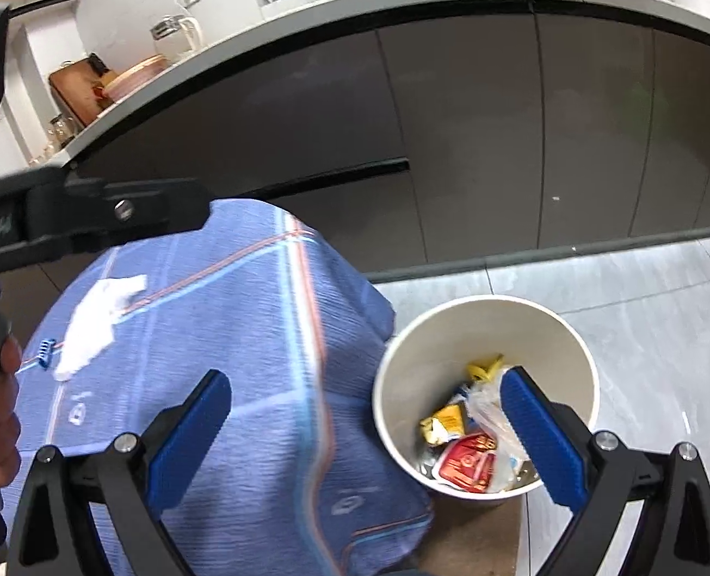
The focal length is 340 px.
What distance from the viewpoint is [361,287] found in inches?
17.66

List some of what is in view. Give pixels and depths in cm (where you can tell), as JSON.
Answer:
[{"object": "crumpled white tissue", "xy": [94, 317], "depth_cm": 30.1}, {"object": "brown board", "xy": [475, 540], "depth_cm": 33.6}, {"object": "small blue clip", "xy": [45, 352]}, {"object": "blue cloth", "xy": [236, 328], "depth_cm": 24.0}, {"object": "red packet", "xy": [467, 464], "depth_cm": 31.6}, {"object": "white round trash bin", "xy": [410, 350], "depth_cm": 32.4}]

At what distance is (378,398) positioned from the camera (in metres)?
0.271

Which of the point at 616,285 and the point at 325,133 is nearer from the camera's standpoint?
the point at 325,133

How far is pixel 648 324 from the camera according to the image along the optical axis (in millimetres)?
644

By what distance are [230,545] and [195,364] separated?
0.137 meters

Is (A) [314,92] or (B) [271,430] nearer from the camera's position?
(B) [271,430]

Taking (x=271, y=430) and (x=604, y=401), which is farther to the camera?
(x=604, y=401)

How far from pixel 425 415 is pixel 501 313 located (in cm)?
17.3

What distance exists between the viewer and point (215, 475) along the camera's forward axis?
0.159m

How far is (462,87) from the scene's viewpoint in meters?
0.581

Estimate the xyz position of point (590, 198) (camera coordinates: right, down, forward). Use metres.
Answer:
(0.637, -0.240, 0.720)

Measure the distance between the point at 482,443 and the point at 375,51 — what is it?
0.694 meters

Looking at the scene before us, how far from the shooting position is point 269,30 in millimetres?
518

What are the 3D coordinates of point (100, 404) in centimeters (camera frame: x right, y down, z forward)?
(-23.1, 10.7, 22.5)

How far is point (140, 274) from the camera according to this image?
358mm

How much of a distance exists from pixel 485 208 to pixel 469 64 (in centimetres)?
37.5

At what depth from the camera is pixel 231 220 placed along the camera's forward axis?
37.0cm
